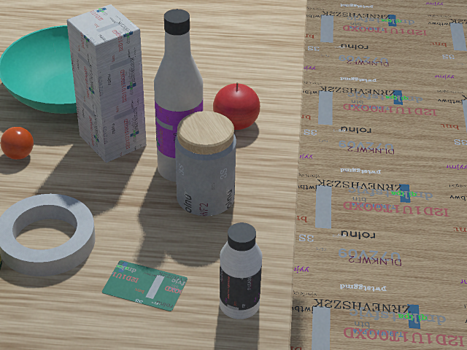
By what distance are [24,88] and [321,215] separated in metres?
1.05

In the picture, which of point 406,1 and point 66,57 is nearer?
point 66,57

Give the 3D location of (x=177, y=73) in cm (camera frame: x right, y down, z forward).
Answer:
(-6.6, -12.0, 113.9)

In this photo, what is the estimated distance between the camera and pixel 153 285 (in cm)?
110.7

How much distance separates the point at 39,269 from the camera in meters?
1.11

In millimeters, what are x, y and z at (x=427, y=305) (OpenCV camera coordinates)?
(417, 279, 2065)

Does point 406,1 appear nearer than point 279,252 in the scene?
No

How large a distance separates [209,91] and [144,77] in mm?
101

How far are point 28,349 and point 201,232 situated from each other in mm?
256

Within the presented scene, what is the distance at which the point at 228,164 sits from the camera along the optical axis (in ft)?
3.77

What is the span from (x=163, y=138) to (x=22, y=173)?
196 mm

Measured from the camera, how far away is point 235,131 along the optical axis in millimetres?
1321

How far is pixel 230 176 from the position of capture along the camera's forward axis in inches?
45.93

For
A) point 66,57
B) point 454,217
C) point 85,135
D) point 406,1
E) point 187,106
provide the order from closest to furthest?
1. point 187,106
2. point 85,135
3. point 66,57
4. point 454,217
5. point 406,1

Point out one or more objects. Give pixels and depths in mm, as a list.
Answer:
- jar (205, 163): 1130 mm

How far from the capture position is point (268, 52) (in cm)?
146.6

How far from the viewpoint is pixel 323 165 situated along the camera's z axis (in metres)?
2.40

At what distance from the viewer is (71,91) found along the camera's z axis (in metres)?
1.38
